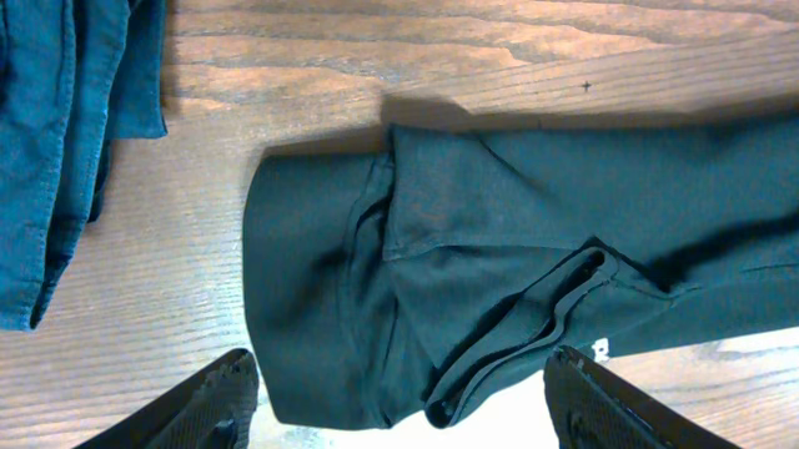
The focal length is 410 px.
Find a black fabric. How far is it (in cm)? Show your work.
Position in the image: (462, 251)
Opposite edges: (519, 133), (525, 376)
Size in pixels = sqrt((525 - 519)**2 + (376 - 133)**2) = 243 px
Real size ~ 15.8 cm
Depth = focal length * real size / size in pixels = 410 * 15.8 / 243 = 26.7 cm
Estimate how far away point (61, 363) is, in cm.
23.9
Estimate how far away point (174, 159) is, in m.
0.227
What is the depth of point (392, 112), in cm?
24.0
